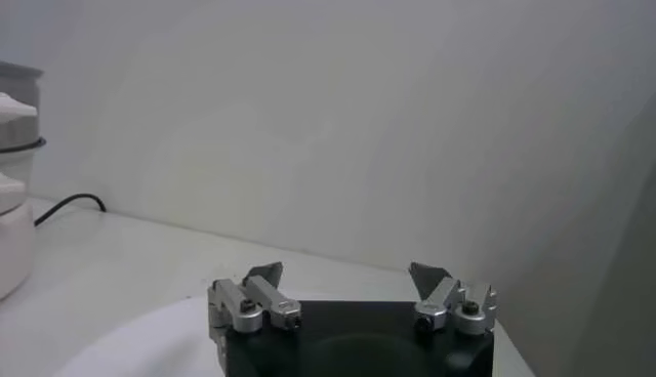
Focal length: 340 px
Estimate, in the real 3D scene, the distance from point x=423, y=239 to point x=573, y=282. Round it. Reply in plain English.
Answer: A string stretched from point x=423, y=239 to point x=573, y=282 would measure 25 centimetres.
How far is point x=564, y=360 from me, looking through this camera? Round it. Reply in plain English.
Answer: Along the camera's viewing axis, point x=564, y=360 is 57 centimetres out.
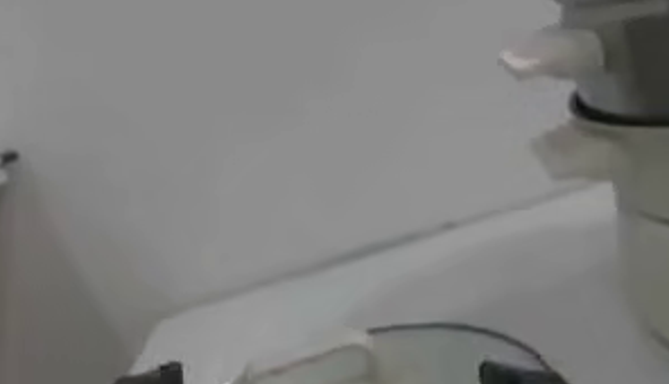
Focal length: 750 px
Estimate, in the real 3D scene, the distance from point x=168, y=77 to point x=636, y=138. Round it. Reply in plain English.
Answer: A string stretched from point x=168, y=77 to point x=636, y=138 would measure 48 centimetres.
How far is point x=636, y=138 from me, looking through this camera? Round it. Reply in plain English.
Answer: Along the camera's viewing axis, point x=636, y=138 is 38 centimetres out.
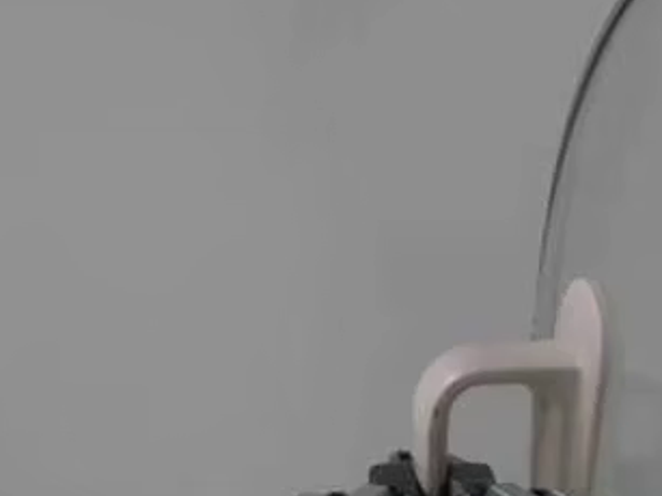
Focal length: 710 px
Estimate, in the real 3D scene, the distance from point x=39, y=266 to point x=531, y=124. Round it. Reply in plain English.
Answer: A string stretched from point x=39, y=266 to point x=531, y=124 would measure 39 centimetres.
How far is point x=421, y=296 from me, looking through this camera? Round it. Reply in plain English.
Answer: Along the camera's viewing axis, point x=421, y=296 is 52 centimetres out.
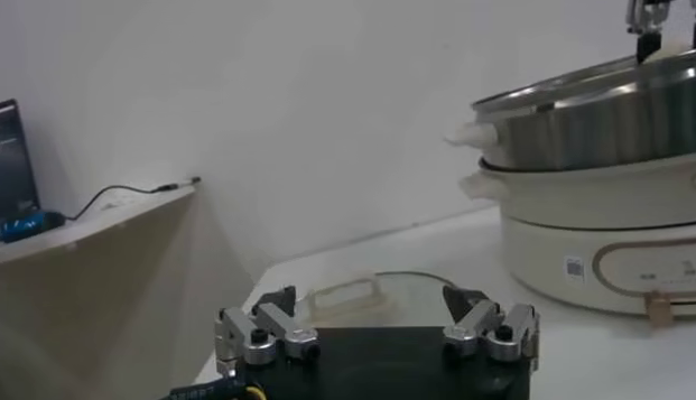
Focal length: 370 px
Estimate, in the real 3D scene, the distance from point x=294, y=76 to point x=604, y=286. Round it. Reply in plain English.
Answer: A string stretched from point x=294, y=76 to point x=604, y=286 would measure 59 centimetres.
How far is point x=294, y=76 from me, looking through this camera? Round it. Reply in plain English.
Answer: Along the camera's viewing axis, point x=294, y=76 is 71 centimetres out.
